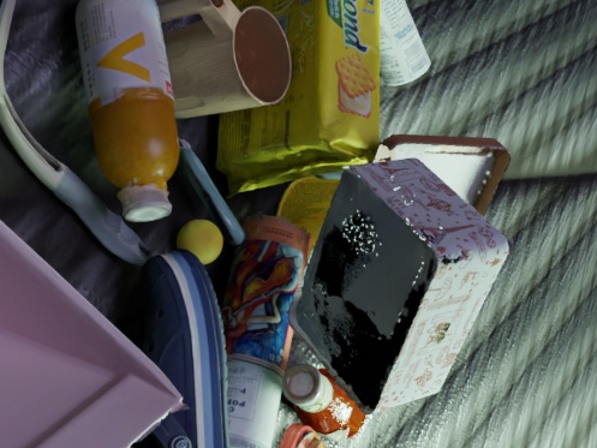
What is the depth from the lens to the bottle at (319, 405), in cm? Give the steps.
Edge pixels: (288, 368), (352, 436)
Actual size across the line of sight ≈ 8.5 cm
Size in pixels = √((352 - 288)² + (436 - 368)²) = 93 px
Focal length ≈ 1100 px
Distance from the camera = focal length · actual size / size in pixels = 1100 · 8.5 / 93 = 100.5 cm
